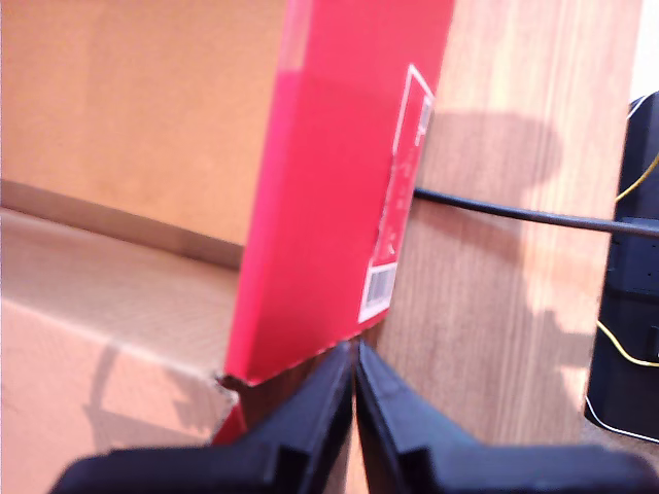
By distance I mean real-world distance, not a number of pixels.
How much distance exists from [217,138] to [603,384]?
90.2 centimetres

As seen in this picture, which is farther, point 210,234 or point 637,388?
point 637,388

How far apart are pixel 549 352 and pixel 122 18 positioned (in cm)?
27.7

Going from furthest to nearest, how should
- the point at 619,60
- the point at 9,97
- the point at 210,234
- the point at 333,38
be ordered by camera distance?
the point at 9,97 → the point at 210,234 → the point at 619,60 → the point at 333,38

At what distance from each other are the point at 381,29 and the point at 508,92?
91 millimetres

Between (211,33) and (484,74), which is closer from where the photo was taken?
(484,74)

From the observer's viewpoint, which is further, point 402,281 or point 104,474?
point 402,281

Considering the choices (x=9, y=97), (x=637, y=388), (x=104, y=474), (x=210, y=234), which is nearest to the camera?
(x=104, y=474)

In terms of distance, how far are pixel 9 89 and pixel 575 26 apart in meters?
0.32

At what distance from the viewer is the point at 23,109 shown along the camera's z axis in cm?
29.2

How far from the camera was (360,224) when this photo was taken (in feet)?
0.45

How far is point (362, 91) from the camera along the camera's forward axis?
0.12 metres

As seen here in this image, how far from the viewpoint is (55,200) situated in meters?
0.28

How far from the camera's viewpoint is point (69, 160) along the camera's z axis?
27.8 cm

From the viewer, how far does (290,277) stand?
103mm

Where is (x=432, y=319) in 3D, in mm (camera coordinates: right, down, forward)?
(39, 27, 200)

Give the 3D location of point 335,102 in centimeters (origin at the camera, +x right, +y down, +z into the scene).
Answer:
(-0.1, -3.5, 10.5)

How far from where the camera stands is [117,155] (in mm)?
264

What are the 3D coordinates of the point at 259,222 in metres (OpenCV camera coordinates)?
(-0.016, -0.007, 0.092)

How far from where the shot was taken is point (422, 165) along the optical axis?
0.20 meters

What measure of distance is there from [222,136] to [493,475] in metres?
0.22

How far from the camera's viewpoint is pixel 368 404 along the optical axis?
0.10m

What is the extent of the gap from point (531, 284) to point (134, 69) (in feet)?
0.77
